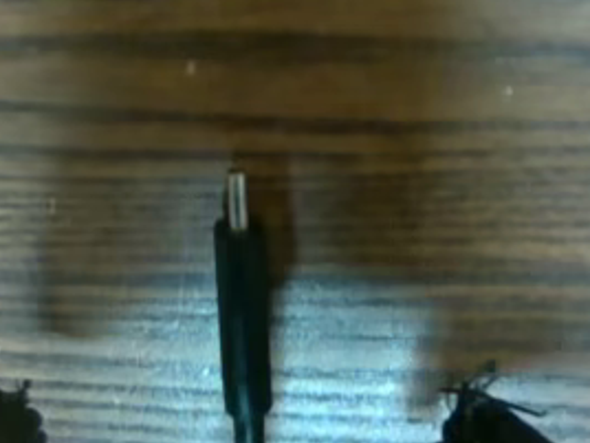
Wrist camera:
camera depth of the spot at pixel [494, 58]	92 millimetres
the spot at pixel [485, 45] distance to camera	91 millimetres
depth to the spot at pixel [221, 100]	95 millimetres
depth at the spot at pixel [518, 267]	102 millimetres
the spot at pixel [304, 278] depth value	105 millimetres
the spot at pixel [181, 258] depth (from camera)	105 millimetres
